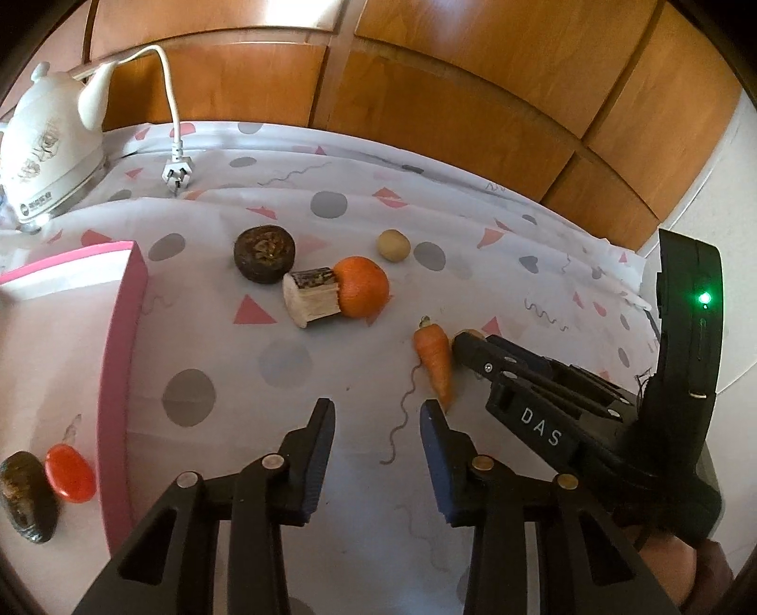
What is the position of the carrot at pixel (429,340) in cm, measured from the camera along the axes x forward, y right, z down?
(17.8, 3.3, 0.7)
